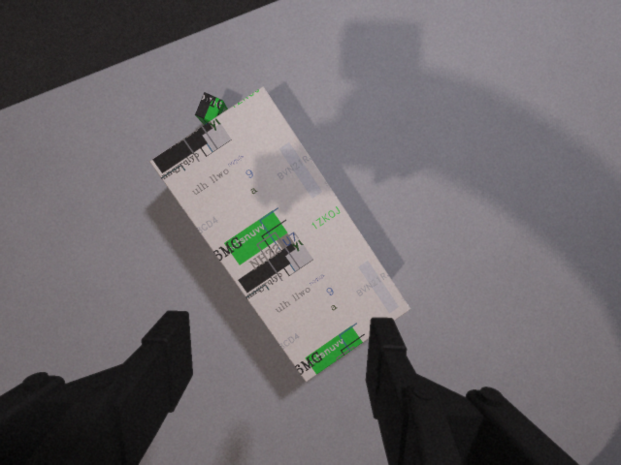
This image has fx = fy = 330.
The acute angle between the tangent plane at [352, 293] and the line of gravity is 90 deg.
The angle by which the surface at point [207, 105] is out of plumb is 90 deg.
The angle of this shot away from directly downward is 5 deg.
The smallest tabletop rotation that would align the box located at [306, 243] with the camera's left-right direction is 56 deg.
